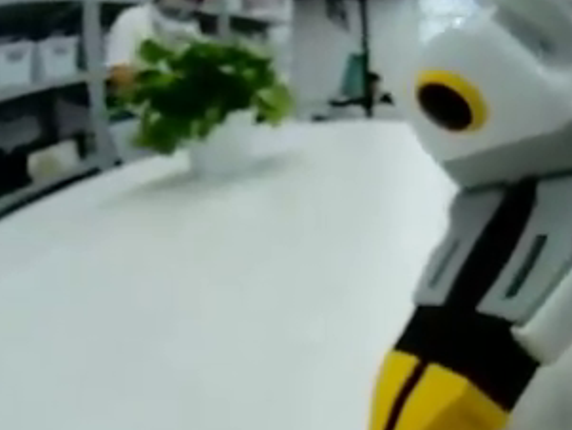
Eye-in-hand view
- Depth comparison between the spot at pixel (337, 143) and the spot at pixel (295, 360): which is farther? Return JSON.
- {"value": "spot at pixel (337, 143)"}
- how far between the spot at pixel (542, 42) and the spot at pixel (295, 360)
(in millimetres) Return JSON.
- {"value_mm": 214}
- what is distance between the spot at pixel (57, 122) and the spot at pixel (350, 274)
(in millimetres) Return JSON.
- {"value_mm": 2868}
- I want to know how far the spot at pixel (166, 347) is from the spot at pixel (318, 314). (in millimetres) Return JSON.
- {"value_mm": 113}
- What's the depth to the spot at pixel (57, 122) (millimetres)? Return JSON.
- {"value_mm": 2527}
